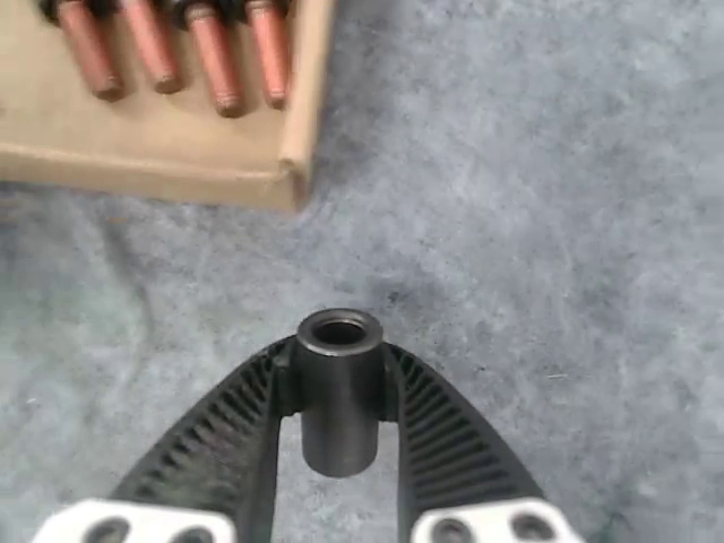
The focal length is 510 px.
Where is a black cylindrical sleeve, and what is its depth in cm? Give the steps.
Position in the image: (341, 401)
Edge pixels: (334, 309), (341, 477)
Size in pixels = √((341 − 334)² + (477 − 309)²) = 168 px
Actual size ≈ 4.1 cm
Depth = focal length × actual size ÷ size in pixels = 510 × 4.1 ÷ 168 = 12.4 cm
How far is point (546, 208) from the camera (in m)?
0.17
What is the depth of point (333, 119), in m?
0.17
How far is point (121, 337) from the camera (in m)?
0.15
